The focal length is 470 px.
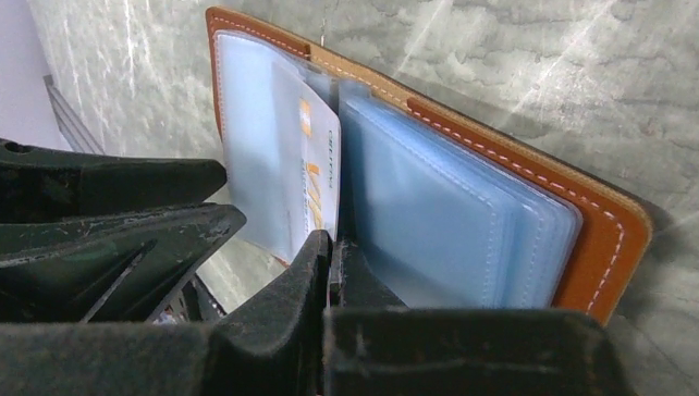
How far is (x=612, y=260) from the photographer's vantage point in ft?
0.279

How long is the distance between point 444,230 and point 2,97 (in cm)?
62.3

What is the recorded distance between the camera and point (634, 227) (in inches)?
3.21

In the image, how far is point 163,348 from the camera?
0.033 metres

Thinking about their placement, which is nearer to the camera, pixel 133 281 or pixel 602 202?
pixel 602 202

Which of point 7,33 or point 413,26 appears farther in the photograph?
point 7,33

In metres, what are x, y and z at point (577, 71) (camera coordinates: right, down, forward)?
(0.042, -0.023, 0.084)

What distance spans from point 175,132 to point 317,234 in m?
0.166

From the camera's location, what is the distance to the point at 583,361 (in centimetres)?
3.1

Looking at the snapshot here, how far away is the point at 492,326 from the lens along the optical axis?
3.3 cm

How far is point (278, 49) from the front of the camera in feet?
0.487

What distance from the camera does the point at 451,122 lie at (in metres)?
0.105

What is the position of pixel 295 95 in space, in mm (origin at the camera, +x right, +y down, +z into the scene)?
(-16, -32, 144)

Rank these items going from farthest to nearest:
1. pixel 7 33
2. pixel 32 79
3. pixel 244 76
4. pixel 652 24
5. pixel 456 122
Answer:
pixel 32 79, pixel 7 33, pixel 244 76, pixel 456 122, pixel 652 24

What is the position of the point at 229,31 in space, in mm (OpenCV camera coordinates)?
(-43, -60, 167)

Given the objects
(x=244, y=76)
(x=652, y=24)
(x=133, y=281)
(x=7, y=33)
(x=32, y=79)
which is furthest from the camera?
(x=32, y=79)

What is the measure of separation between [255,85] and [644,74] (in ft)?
0.393

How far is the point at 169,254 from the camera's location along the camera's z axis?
0.610 feet

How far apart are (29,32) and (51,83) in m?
0.064

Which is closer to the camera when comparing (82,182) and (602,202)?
(602,202)

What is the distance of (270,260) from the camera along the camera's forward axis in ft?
0.753

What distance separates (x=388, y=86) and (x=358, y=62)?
0.015 m

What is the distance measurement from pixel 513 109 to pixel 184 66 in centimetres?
17.8
